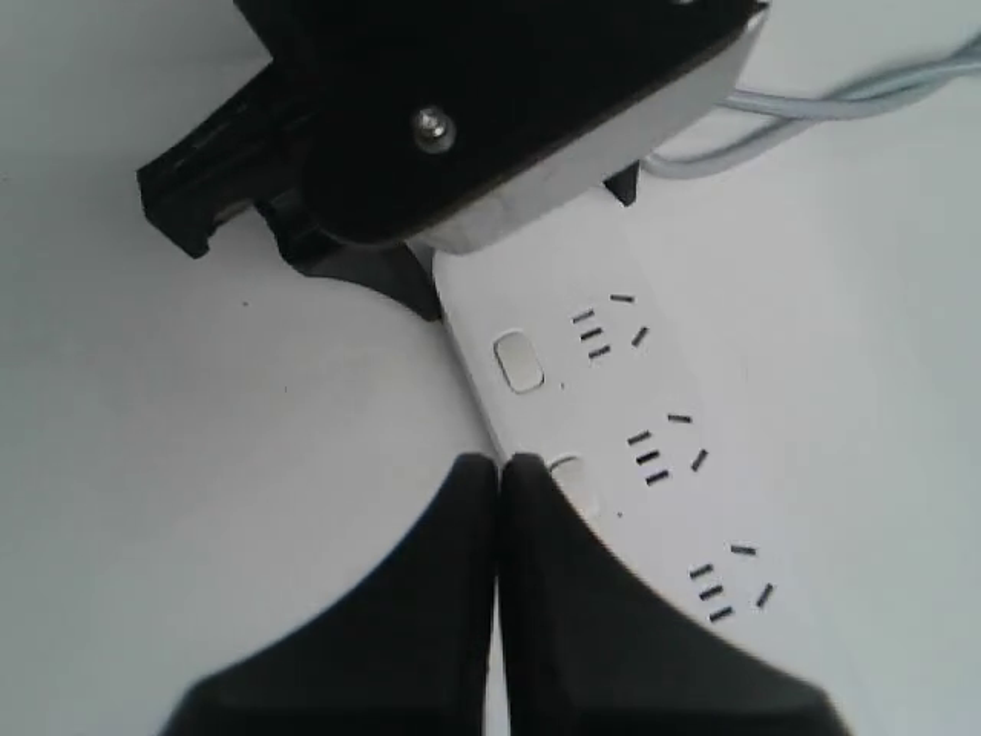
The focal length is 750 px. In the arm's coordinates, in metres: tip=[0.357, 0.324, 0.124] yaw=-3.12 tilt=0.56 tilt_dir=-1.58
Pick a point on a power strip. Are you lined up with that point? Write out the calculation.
Power strip: at (584, 384)
Spot straight below the gripper: (477, 519)
Offset right in the picture ≈ 0.032 m
Offset up in the picture ≈ 0.041 m
Picture right, in the arm's axes = (cos(yaw), sin(yaw)) = (cos(-3.12), sin(-3.12)) = (-1.000, -0.022)
Picture up, in the arm's axes = (-sin(yaw), cos(yaw)) = (0.022, -1.000)
Move = offset right × picture right + offset up × picture up = 0.032 × (-1.000, -0.022) + 0.041 × (0.022, -1.000) = (-0.031, -0.042) m
Goal = tip + move = (0.357, 0.324) + (-0.031, -0.042) = (0.326, 0.282) m
Distance to move = √((-0.031)² + (-0.042)²) = 0.052 m
Lined up (within 0.02 m)? 0.052 ≥ 0.02, so no
